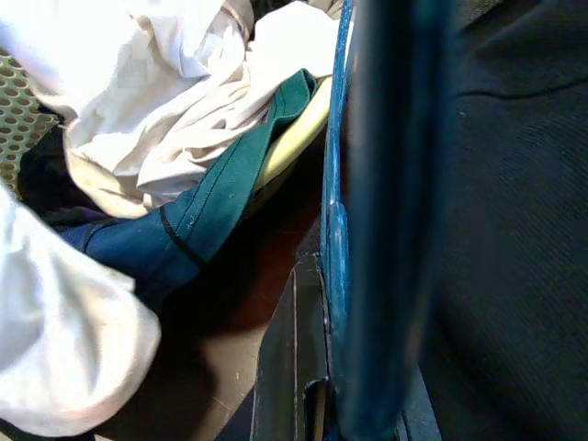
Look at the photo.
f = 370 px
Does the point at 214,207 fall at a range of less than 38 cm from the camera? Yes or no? Yes
